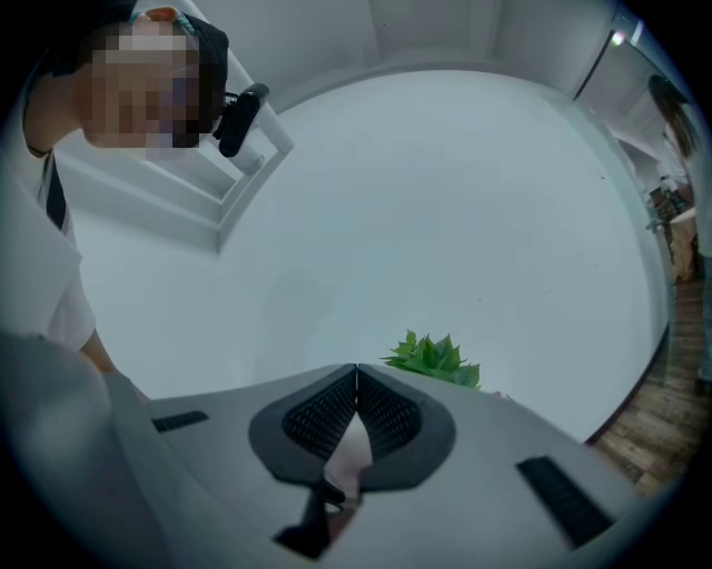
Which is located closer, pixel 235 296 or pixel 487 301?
pixel 487 301

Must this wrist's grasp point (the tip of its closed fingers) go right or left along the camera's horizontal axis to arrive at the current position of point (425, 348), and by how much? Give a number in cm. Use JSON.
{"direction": "right", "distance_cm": 18.0}

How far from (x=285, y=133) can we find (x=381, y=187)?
0.553 metres

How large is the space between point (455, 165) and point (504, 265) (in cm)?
40.3

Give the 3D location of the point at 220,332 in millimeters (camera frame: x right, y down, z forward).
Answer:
(-626, 233, 631)

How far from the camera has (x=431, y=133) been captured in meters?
0.529

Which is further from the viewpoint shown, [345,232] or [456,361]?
[345,232]

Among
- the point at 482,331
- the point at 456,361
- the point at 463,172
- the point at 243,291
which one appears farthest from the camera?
the point at 243,291

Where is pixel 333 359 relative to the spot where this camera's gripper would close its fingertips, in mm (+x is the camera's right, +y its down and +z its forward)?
(-67, 195, 399)

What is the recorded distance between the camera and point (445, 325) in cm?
44.8

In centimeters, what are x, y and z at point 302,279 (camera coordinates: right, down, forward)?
(-18.8, -1.0, 56.4)

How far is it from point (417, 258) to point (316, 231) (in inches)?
14.07

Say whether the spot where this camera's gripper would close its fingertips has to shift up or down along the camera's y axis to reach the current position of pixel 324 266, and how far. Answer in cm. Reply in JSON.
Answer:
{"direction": "up", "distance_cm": 10.8}

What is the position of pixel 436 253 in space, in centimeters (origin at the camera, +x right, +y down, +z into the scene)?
(24.5, -8.7, 47.9)

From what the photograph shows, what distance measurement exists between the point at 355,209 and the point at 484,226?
43.9 centimetres

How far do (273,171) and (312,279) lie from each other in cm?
60.0

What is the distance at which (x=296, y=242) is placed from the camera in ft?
1.930

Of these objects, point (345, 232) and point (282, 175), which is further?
point (282, 175)

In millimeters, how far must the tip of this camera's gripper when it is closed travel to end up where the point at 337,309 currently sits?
422

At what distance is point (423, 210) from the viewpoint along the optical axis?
0.503m

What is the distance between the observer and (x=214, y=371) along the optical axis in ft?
2.004

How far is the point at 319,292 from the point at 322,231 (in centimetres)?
21.6

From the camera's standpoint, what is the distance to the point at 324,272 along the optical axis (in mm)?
549

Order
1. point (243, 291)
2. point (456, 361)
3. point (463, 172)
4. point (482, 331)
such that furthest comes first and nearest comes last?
point (243, 291) → point (463, 172) → point (482, 331) → point (456, 361)

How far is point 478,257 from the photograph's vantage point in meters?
0.447

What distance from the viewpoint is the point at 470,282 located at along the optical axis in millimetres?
446

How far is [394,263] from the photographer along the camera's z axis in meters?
0.503
